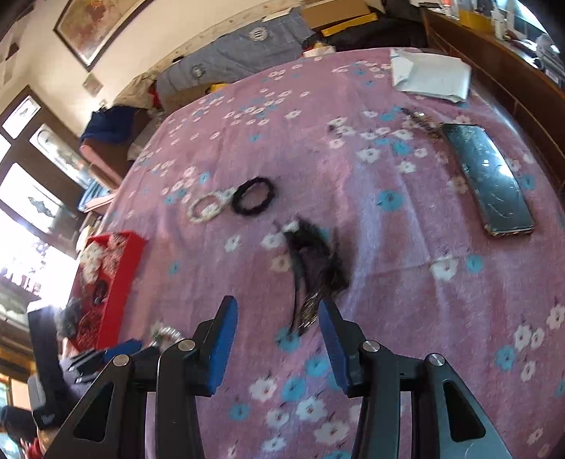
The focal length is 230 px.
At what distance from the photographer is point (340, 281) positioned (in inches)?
6.26

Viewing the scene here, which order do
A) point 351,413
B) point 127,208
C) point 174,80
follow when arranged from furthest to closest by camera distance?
point 174,80 > point 127,208 > point 351,413

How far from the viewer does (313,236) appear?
0.19 m

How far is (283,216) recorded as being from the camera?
24.9cm

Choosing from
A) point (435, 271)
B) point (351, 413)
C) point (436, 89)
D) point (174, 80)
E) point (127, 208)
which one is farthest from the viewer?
point (174, 80)

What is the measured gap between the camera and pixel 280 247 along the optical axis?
9.03 inches

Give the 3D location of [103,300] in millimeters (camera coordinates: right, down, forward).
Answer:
(-321, 122, 303)

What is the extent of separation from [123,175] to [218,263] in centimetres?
189.8

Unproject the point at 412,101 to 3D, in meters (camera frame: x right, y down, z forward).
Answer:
(0.197, -0.198, 0.268)

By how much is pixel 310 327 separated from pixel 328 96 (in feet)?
1.19

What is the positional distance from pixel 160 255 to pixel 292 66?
1.746 ft

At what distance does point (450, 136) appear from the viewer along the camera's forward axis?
0.674ft

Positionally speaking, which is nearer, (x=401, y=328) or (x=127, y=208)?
(x=401, y=328)

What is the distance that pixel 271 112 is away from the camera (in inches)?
15.09

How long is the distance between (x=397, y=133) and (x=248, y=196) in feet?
0.69

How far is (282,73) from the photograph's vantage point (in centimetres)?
47.7

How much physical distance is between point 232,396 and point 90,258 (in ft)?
1.30

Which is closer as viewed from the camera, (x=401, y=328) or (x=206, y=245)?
(x=401, y=328)

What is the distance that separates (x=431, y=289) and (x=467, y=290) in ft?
0.12

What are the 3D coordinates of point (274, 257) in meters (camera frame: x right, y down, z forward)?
(-0.008, 0.028, 0.226)

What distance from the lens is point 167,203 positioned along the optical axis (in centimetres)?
36.3

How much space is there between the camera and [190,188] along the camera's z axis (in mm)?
353

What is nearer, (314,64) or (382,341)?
(382,341)
